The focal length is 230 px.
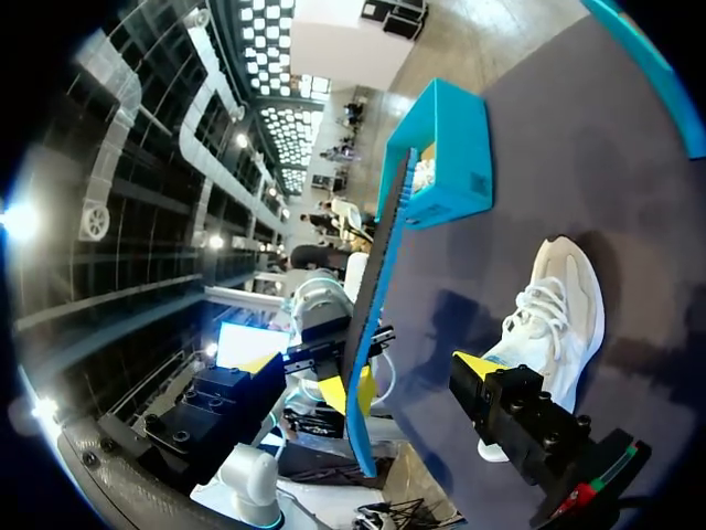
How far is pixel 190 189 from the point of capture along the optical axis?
430.9cm

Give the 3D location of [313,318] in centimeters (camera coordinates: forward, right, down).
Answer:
(27.3, -6.6, 5.7)

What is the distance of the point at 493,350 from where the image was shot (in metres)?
0.20

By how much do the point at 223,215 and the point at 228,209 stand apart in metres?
0.30

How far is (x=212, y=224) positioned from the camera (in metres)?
5.64

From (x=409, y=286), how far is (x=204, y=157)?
6.44 meters

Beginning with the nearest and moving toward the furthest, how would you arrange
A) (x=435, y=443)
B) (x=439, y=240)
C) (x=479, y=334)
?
1. (x=479, y=334)
2. (x=435, y=443)
3. (x=439, y=240)

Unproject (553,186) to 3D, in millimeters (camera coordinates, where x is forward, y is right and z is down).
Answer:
(257, 285, -132)

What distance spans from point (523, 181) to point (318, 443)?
8.573 ft

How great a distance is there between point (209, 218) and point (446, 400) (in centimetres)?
711.7

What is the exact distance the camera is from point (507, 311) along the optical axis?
340 mm

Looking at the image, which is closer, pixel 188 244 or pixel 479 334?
pixel 479 334

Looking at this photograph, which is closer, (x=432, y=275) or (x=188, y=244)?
(x=432, y=275)

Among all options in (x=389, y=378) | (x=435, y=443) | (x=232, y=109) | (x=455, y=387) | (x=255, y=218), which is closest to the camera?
(x=455, y=387)

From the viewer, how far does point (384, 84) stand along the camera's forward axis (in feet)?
14.06

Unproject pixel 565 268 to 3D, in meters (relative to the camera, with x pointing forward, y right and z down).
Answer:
(0.191, 0.220, -0.003)

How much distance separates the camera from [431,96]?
43.8cm

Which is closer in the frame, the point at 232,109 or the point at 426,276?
the point at 426,276

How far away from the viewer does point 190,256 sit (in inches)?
194.40

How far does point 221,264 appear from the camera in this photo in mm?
6427

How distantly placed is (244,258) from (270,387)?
8.07 metres

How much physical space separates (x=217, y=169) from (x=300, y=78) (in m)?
3.44

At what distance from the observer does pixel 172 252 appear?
4145mm
